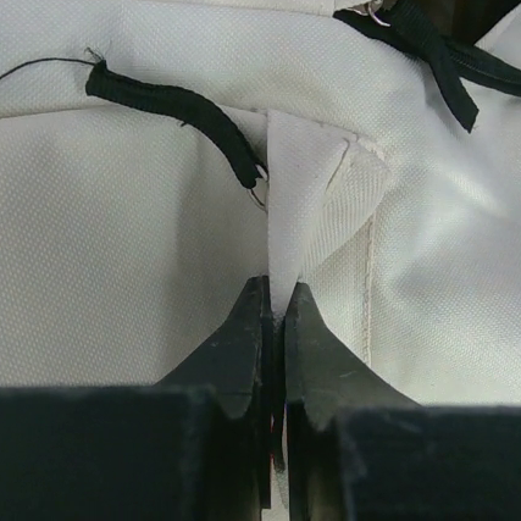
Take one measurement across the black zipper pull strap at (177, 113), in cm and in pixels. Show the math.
Real size ~ 4.8 cm
Endpoints: (94, 65), (264, 165)
Apparent size = sqrt((264 - 94)**2 + (165 - 65)**2) = 197 px
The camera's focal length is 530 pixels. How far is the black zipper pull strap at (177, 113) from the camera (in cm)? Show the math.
Distance from the camera = focal length * real size / apparent size = 530 * 4.8 / 197 = 12.9 cm
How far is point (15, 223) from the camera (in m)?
0.120
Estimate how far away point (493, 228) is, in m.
0.165
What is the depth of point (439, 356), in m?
0.153
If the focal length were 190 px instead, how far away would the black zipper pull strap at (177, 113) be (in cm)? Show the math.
Distance from the camera = focal length * real size / apparent size = 190 * 4.8 / 197 = 4.6 cm
